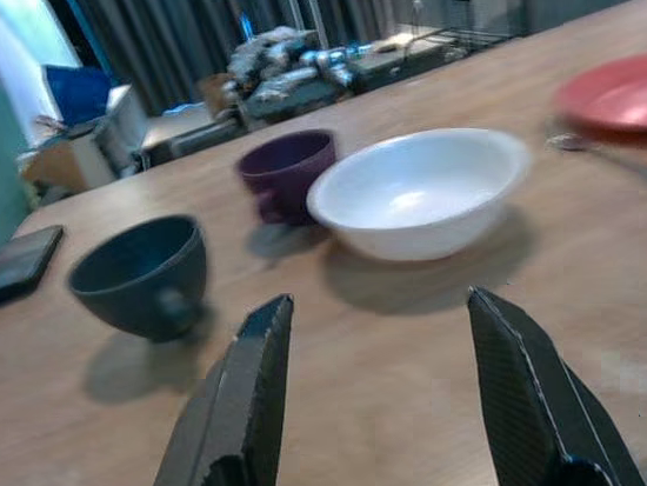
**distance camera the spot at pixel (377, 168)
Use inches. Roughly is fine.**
Its depth is about 16 inches.

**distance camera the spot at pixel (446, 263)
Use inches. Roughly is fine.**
Its depth is about 13 inches.

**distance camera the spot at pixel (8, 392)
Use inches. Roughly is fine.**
Its depth is about 14 inches.

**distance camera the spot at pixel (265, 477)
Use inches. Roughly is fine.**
Its depth is about 3 inches.

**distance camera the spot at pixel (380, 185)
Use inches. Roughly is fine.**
Its depth is about 16 inches.

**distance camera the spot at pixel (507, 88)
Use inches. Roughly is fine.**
Its depth is about 24 inches.

